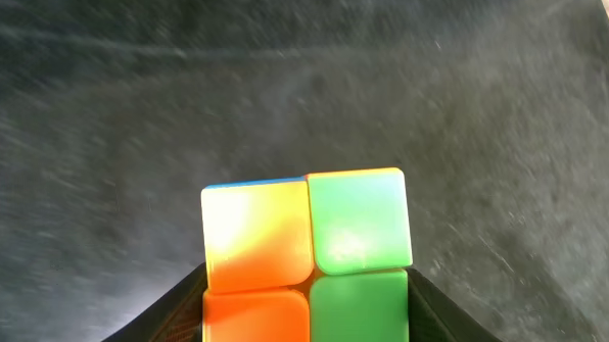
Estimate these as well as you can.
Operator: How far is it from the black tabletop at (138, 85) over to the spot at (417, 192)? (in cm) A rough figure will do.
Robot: 21 cm
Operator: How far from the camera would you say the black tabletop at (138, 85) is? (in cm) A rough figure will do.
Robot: 24 cm
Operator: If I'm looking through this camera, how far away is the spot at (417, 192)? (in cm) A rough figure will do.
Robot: 24 cm
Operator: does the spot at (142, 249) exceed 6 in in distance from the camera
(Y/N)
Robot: Y
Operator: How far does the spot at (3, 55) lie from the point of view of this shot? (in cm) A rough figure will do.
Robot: 23 cm
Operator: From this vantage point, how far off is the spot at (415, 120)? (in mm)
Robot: 259 mm
